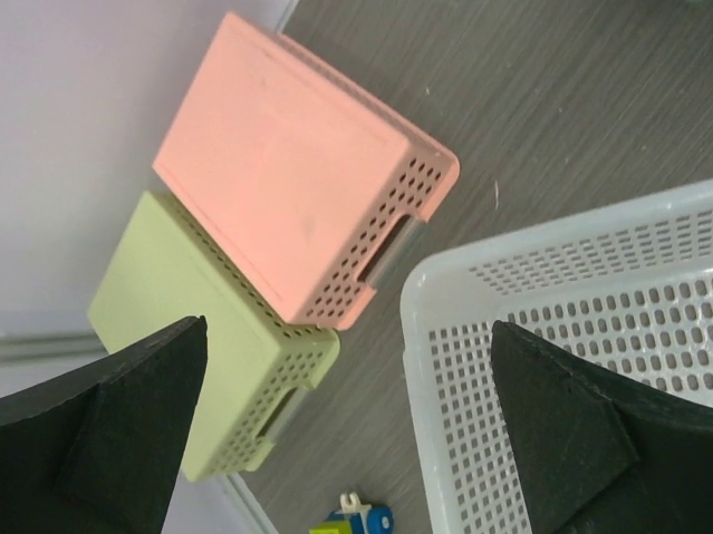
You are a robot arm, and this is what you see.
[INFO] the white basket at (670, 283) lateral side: right
